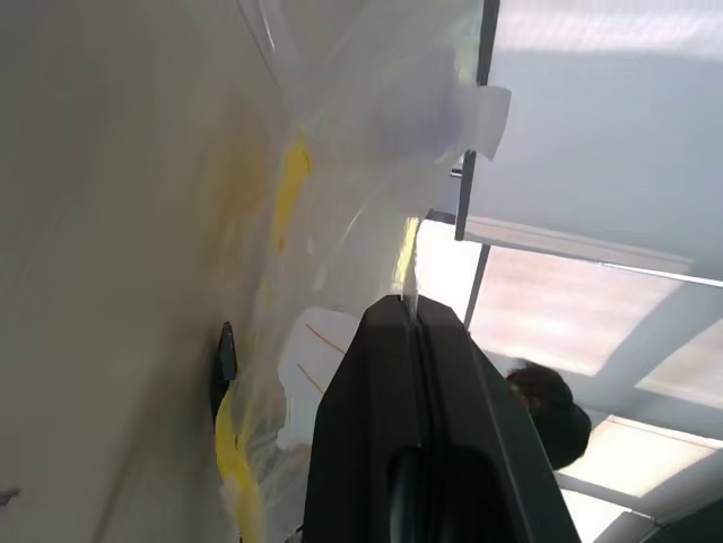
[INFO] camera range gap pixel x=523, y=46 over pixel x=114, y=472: 62.0 cm
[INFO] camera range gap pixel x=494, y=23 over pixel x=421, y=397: 69.2 cm
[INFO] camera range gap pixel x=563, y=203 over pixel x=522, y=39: 30.0 cm
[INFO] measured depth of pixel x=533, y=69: 83.2 cm
